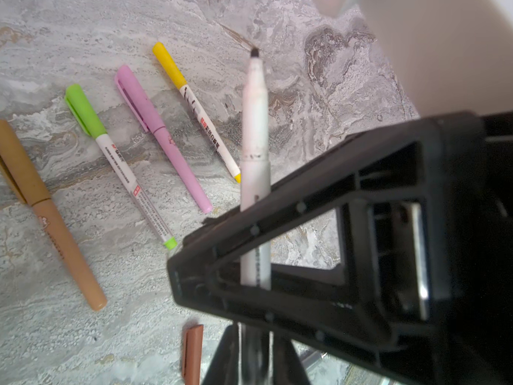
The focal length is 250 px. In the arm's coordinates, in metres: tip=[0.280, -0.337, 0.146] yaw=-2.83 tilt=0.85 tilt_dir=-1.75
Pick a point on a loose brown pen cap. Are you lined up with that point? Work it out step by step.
Loose brown pen cap: at (192, 356)
Where the gripper would land, going straight down: (254, 338)
Error right in the image ≈ 0.013 m (measured parallel to the ground, though from here the point appears left of the landing spot)
Error up in the image ≈ -0.041 m
Image right, in the arm's axes = (cos(yaw), sin(yaw)) = (cos(-2.83), sin(-2.83)) = (-0.952, -0.307)
Image up, in the arm's axes = (-sin(yaw), cos(yaw)) = (0.307, -0.952)
Move = error right * image right + error up * image up = 0.013 * (-0.952, -0.307) + (-0.041) * (0.307, -0.952) = (-0.025, 0.035) m
New position = tip + move = (0.280, -0.337) + (-0.025, 0.035) = (0.255, -0.302) m
Distance to move = sqrt((-0.025)^2 + 0.035^2) = 0.043 m
Lined up (within 0.02 m)? 0.043 >= 0.02, so no
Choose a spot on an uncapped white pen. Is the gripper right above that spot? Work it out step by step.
Uncapped white pen: at (254, 128)
Where the gripper would land, going straight down: (254, 338)
Error right in the image ≈ -0.016 m
Error up in the image ≈ 0.062 m
Image right, in the arm's axes = (cos(yaw), sin(yaw)) = (cos(-2.83), sin(-2.83)) = (-0.952, -0.307)
Image up, in the arm's axes = (-sin(yaw), cos(yaw)) = (0.307, -0.952)
Move = error right * image right + error up * image up = -0.016 * (-0.952, -0.307) + 0.062 * (0.307, -0.952) = (0.034, -0.054) m
New position = tip + move = (0.280, -0.337) + (0.034, -0.054) = (0.314, -0.391) m
Distance to move = sqrt(0.034^2 + (-0.054)^2) = 0.064 m
Lined up (within 0.02 m)? 0.064 >= 0.02, so no
